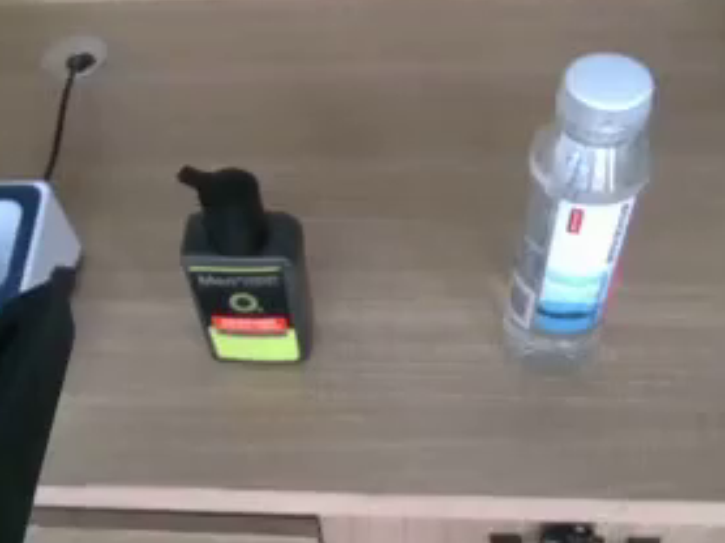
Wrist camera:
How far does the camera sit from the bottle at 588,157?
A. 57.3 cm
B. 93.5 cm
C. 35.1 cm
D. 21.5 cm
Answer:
C
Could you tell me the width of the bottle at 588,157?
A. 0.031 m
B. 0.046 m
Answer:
B
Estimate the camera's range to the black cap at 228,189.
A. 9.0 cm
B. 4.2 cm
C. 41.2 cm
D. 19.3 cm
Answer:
C
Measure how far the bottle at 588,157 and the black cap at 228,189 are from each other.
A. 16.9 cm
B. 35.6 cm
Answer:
A
